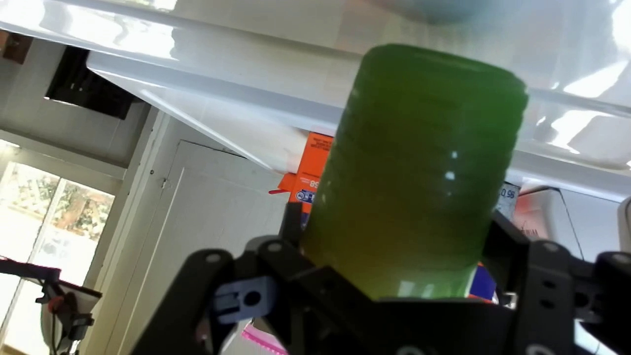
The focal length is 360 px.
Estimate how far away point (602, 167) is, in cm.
23.6
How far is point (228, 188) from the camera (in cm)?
141.5
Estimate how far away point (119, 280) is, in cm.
143.2
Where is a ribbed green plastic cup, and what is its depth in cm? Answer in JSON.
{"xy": [426, 137], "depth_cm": 11.7}
